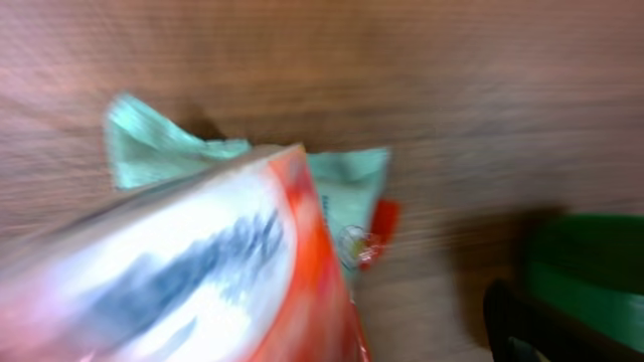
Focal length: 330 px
Q: Now find how far the spot at 364,143 is from the spot at 375,278. Answer in cm.
A: 6.1 cm
Q: camera to the spot at 353,233 distance pls
Answer in cm.
A: 13.7 cm
Q: Compare the depth of the spot at 360,15 and the spot at 375,278. Which is farther?
A: the spot at 375,278
Q: What's the distance from my viewpoint to the spot at 364,143, in cm?
A: 13.4 cm
